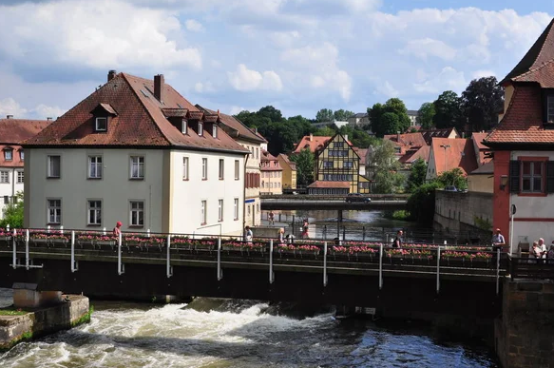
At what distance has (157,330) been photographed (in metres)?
33.0

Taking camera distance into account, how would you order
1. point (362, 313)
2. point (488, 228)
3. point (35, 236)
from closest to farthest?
point (35, 236), point (362, 313), point (488, 228)

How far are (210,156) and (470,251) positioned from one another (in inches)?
940

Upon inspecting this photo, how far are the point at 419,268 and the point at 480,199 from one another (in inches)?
1387

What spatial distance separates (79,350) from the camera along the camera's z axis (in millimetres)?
29284

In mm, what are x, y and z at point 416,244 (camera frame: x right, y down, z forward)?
(4942, 2152, 26327)

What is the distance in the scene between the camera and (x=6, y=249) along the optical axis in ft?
98.0

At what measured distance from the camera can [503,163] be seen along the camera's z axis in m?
27.4

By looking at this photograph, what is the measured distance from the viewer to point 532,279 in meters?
22.5

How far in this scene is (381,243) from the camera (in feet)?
85.2

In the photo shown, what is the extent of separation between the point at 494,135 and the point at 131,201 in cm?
2069

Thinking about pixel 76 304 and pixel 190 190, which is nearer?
pixel 76 304

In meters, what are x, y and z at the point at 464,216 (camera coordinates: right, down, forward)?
(16.08, 2.78, 63.93)

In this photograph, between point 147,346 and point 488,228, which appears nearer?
point 147,346

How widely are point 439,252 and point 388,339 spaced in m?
8.56

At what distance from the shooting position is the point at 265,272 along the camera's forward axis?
87.8ft

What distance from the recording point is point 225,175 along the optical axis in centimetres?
4830

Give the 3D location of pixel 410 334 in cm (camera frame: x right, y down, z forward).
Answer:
(585, 660, 3270)

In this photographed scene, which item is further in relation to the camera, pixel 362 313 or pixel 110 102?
pixel 110 102

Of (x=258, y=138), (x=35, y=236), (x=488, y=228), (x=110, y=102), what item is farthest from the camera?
(x=258, y=138)

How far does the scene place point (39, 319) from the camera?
3140cm

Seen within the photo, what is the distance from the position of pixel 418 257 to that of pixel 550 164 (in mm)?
6495

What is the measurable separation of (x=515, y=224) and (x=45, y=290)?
18.5 meters
